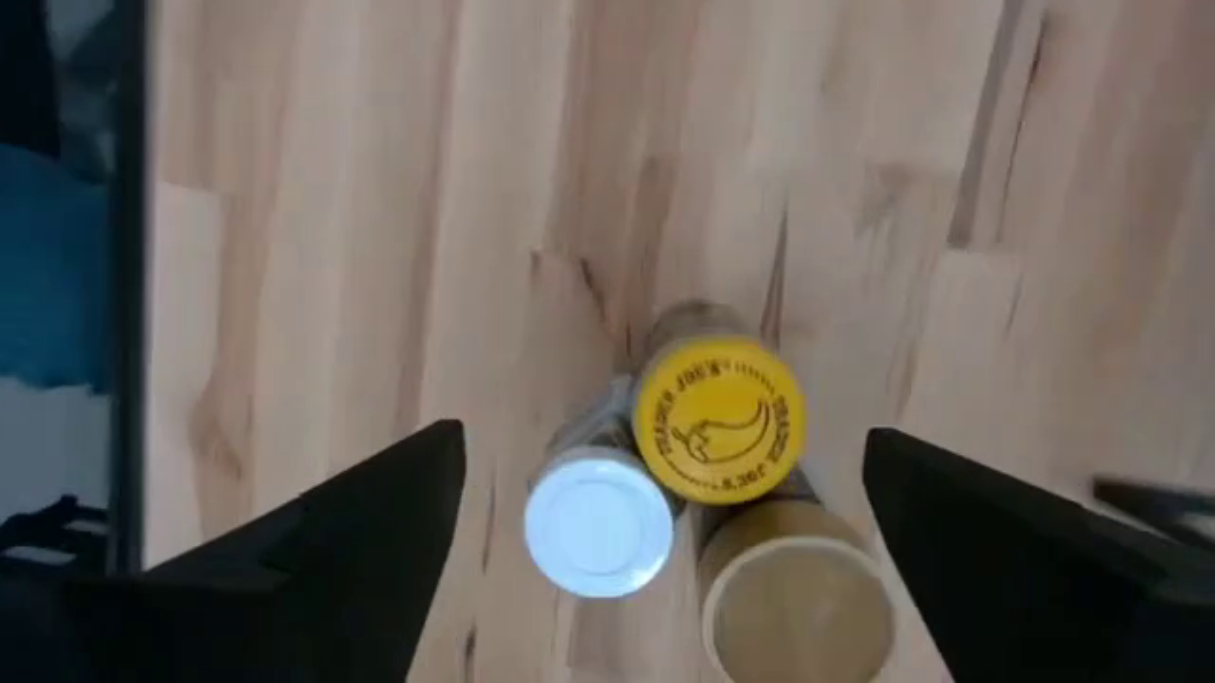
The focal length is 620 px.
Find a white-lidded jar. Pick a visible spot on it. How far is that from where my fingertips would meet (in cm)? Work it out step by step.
Where the fingertips would meet: pixel (670, 451), depth ≈ 10.9 cm
White-lidded jar: pixel (600, 509), depth ≈ 18.1 cm
Forward = object depth − fingertip depth = 18.1 − 10.9 = 7.2 cm
Right of the fingertips ≈ -1.3 cm
Down from the fingertips ≈ 3.0 cm
Distance = √(forward² + right² + down²) = √(7.2² + (-1.3)² + 3.0²) = 7.9 cm
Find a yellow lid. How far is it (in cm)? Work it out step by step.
Pixel: (718, 410)
Edges: (635, 420), (803, 420)
Apparent span = 803 − 635 = 168 px
Real span ≈ 4.7 cm
Depth = focal length × real span ÷ apparent span = 620 × 4.7 ÷ 168 = 17.3 cm
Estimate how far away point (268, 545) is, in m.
0.06
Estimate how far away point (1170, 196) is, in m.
0.25
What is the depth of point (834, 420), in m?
0.28
